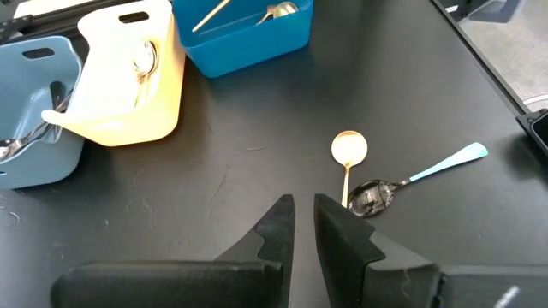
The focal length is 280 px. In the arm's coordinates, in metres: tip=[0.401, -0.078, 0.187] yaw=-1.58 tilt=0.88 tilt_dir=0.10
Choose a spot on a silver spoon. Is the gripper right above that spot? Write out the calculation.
Silver spoon: pixel (372, 196)
Where the gripper would land: (314, 272)
Offset right in the picture ≈ 0.067 m
Offset up in the picture ≈ 0.074 m
Picture right, in the arm's axes = (cos(yaw), sin(yaw)) = (cos(-1.58), sin(-1.58)) = (-0.009, -1.000)
Picture up, in the arm's axes = (-sin(yaw), cos(yaw)) = (1.000, -0.009)
Move = offset right × picture right + offset up × picture up = 0.067 × (-0.009, -1.000) + 0.074 × (1.000, -0.009) = (0.073, -0.068) m
Goal = tip + move = (0.401, -0.078) + (0.073, -0.068) = (0.474, -0.146) m
Distance to move = √(0.073² + (-0.068)²) = 0.100 m
Lined up (within 0.02 m)? 0.100 ≥ 0.02, so no
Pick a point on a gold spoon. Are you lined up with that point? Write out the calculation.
Gold spoon: pixel (348, 145)
Where the gripper would land: (314, 272)
Offset right in the picture ≈ 0.050 m
Offset up in the picture ≈ 0.133 m
Picture right, in the arm's axes = (cos(yaw), sin(yaw)) = (cos(-1.58), sin(-1.58)) = (-0.009, -1.000)
Picture up, in the arm's axes = (-sin(yaw), cos(yaw)) = (1.000, -0.009)
Move = offset right × picture right + offset up × picture up = 0.050 × (-0.009, -1.000) + 0.133 × (1.000, -0.009) = (0.133, -0.051) m
Goal = tip + move = (0.401, -0.078) + (0.133, -0.051) = (0.534, -0.129) m
Distance to move = √(0.133² + (-0.051)²) = 0.142 m
Lined up (within 0.02 m)? 0.142 ≥ 0.02, so no
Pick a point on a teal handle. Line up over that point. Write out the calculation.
Teal handle: pixel (474, 151)
Where the gripper would land: (314, 272)
Offset right in the picture ≈ 0.184 m
Offset up in the picture ≈ 0.117 m
Picture right, in the arm's axes = (cos(yaw), sin(yaw)) = (cos(-1.58), sin(-1.58)) = (-0.009, -1.000)
Picture up, in the arm's axes = (-sin(yaw), cos(yaw)) = (1.000, -0.009)
Move = offset right × picture right + offset up × picture up = 0.184 × (-0.009, -1.000) + 0.117 × (1.000, -0.009) = (0.115, -0.185) m
Goal = tip + move = (0.401, -0.078) + (0.115, -0.185) = (0.516, -0.263) m
Distance to move = √(0.115² + (-0.185)²) = 0.218 m
Lined up to begin with (within 0.02 m)? 0.218 ≥ 0.02, so no
